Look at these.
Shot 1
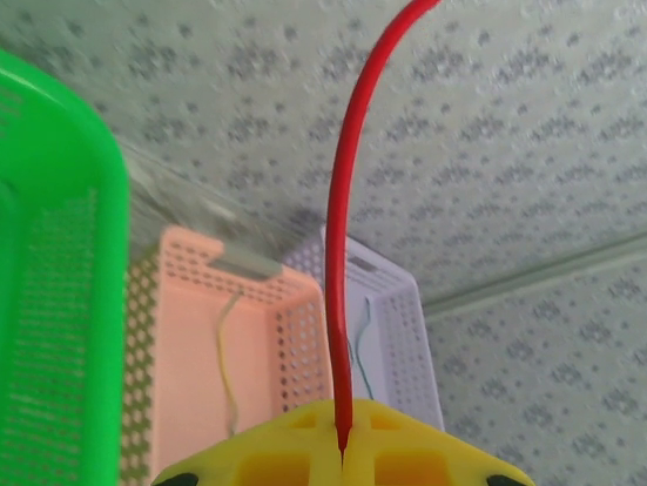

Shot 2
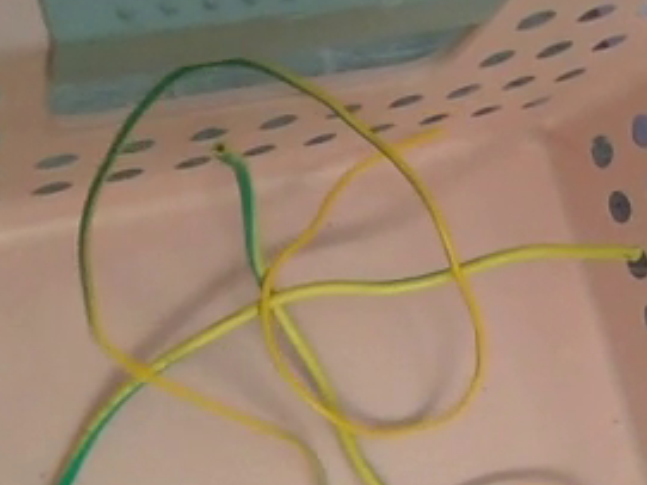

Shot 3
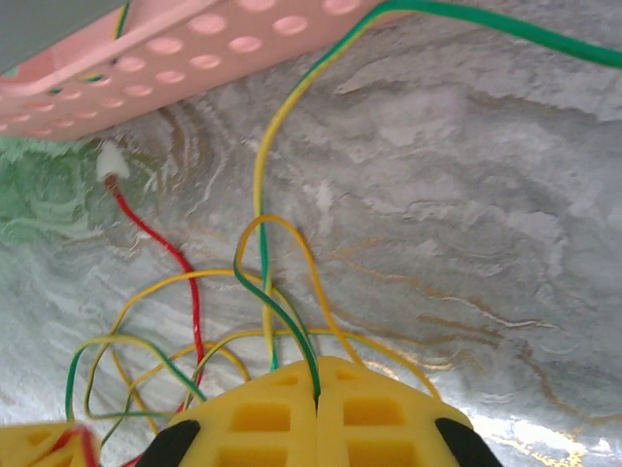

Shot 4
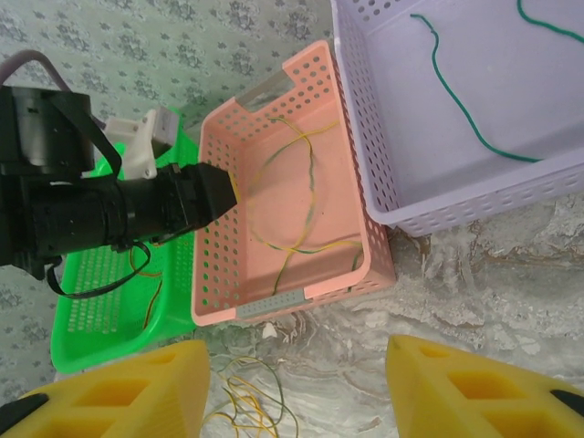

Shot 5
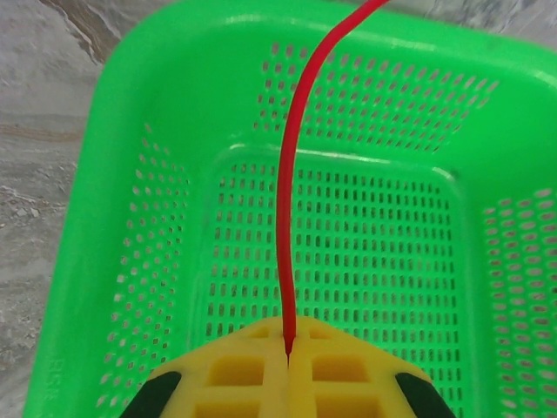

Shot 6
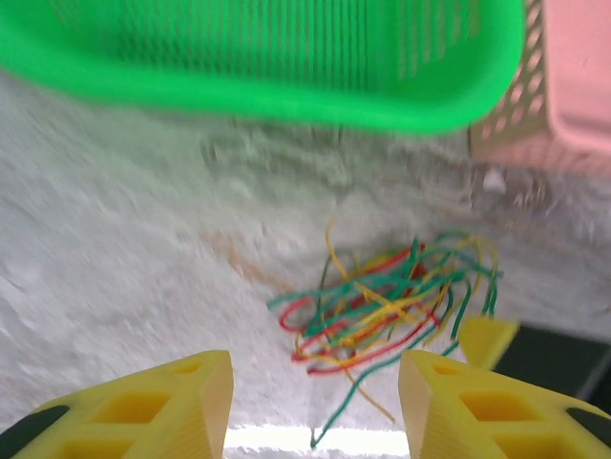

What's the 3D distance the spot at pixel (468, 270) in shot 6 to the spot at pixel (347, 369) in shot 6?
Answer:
I'd say 0.118 m.
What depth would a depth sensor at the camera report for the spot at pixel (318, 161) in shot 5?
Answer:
It's about 0.241 m away.
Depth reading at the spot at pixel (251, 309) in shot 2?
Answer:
It's 0.215 m away.
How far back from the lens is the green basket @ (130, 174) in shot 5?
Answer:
I'd estimate 0.135 m.
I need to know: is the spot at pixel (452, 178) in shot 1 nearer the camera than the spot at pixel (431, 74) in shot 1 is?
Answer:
No.
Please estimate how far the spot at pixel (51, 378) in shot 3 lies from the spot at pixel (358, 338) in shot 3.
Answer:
The distance is about 0.178 m.
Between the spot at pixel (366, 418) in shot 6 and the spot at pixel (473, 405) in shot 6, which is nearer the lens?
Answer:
Pretty sure it's the spot at pixel (473, 405) in shot 6.
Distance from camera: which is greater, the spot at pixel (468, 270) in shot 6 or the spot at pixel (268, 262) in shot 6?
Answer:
The spot at pixel (468, 270) in shot 6, by depth.
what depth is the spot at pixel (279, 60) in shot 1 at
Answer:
The spot at pixel (279, 60) in shot 1 sits about 0.422 m away.
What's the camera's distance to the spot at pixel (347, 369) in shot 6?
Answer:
It's about 0.252 m away.
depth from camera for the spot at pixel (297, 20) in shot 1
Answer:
0.389 m from the camera.
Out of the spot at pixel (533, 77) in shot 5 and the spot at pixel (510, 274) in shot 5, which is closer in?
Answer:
The spot at pixel (533, 77) in shot 5 is closer.
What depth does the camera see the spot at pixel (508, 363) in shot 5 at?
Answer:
The camera is 0.211 m from the spot at pixel (508, 363) in shot 5.
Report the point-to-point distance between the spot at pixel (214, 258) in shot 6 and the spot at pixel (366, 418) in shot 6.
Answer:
Straight line: 0.148 m.
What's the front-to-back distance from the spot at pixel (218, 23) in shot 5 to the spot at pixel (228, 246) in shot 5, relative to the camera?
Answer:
Something like 0.067 m.
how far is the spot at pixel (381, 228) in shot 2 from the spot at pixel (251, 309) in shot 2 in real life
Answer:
Close to 0.040 m.
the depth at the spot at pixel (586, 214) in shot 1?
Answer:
It's roughly 0.705 m from the lens.
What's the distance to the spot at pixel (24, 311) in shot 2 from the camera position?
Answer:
I'd say 0.201 m.
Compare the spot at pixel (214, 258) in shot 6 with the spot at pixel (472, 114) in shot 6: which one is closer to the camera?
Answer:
The spot at pixel (472, 114) in shot 6 is in front.
